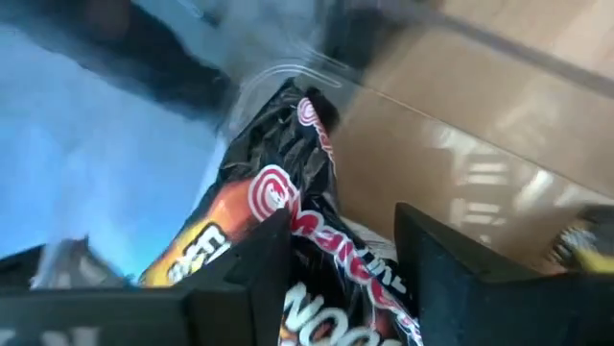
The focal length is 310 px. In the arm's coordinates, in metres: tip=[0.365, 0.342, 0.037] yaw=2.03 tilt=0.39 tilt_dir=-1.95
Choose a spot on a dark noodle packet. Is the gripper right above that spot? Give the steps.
Dark noodle packet: pixel (321, 267)
Where the gripper would land: (336, 227)
Error right in the picture ~ -0.001 m
Error up in the picture ~ -0.007 m
Picture right, in the arm's axes = (cos(yaw), sin(yaw)) = (cos(2.03), sin(2.03)) = (-0.443, 0.896)
Picture up, in the arm's axes = (-sin(yaw), cos(yaw)) = (-0.896, -0.443)
Move = error right * picture right + error up * picture up = -0.001 * (-0.443, 0.896) + (-0.007) * (-0.896, -0.443) = (0.007, 0.002) m
Target = tip + move = (0.365, 0.342) + (0.007, 0.002) = (0.372, 0.344) m
Distance to move = sqrt(0.007**2 + 0.002**2) = 0.007 m
Lined up (within 0.02 m)? 0.007 < 0.02, so yes
